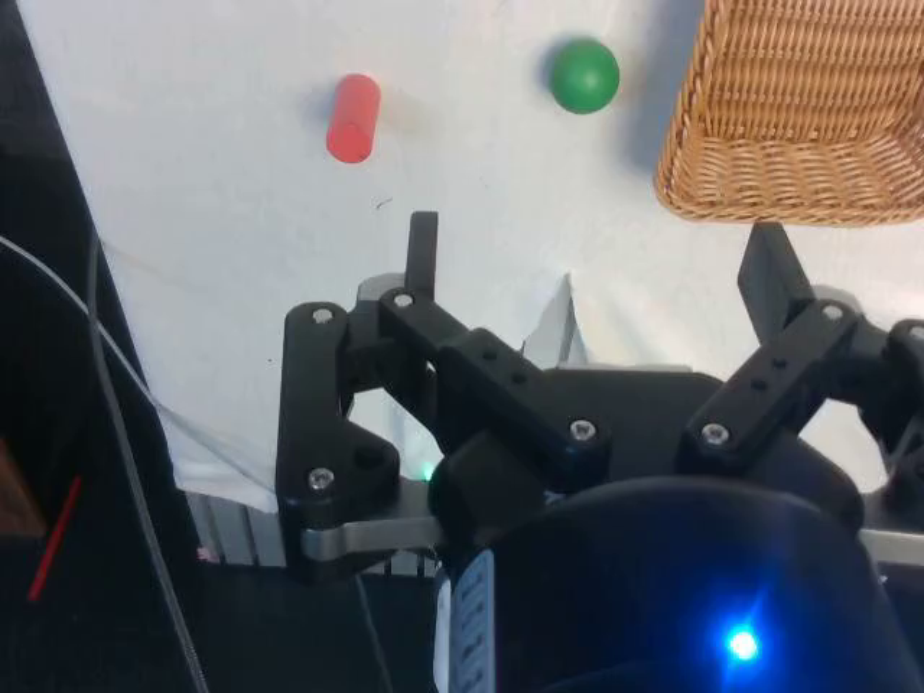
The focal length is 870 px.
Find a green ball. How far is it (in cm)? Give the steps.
Location: (583, 75)
Edge pixels: (552, 76), (618, 76)
Size in the image = 618 − 552 = 66 px
True size ≈ 4.0 cm
Distance from the camera = focal length × true size / size in the image = 870 × 4.0 / 66 = 52.7 cm
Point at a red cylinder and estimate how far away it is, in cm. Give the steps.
Location: (352, 119)
Edge pixels: (331, 113), (378, 123)
Size in the image = √((378 − 331)² + (123 − 113)²) = 48 px
True size ≈ 2.9 cm
Distance from the camera = focal length × true size / size in the image = 870 × 2.9 / 48 = 52.6 cm
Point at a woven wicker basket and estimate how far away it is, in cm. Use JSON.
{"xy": [796, 109], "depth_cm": 56.7}
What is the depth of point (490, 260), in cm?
69.5
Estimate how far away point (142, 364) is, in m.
0.815
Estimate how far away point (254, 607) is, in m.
1.087
